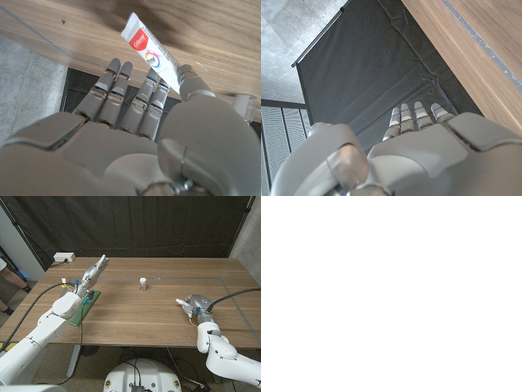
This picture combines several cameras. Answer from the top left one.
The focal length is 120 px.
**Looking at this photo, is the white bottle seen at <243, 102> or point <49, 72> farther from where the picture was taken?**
point <49, 72>

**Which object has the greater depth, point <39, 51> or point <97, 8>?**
point <39, 51>

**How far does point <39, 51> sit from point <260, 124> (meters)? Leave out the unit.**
1.132

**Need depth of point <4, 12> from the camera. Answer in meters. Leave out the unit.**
0.252

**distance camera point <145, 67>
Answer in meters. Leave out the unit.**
0.301

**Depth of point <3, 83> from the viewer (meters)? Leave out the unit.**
0.474

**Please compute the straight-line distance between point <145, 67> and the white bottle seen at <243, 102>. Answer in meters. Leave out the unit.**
0.244

